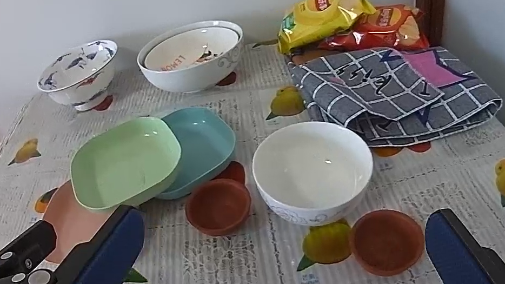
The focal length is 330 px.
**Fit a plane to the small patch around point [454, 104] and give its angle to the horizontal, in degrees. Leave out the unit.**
23

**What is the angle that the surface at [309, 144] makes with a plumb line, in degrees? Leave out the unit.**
46

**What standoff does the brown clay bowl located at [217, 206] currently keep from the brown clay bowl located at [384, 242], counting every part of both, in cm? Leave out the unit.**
11.2

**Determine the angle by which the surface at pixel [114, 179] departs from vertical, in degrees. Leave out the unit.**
87

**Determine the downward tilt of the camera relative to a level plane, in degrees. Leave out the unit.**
42

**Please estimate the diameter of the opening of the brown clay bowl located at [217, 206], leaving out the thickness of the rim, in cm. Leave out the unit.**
6.2

